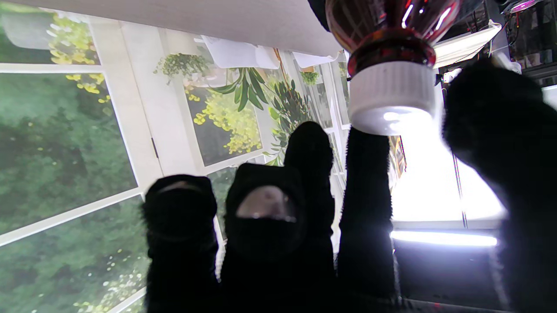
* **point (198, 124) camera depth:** 0.519 m
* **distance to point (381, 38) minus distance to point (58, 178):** -0.243 m
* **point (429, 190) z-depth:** 3.120 m
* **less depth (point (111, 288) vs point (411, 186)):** Point (111, 288)
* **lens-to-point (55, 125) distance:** 0.332 m
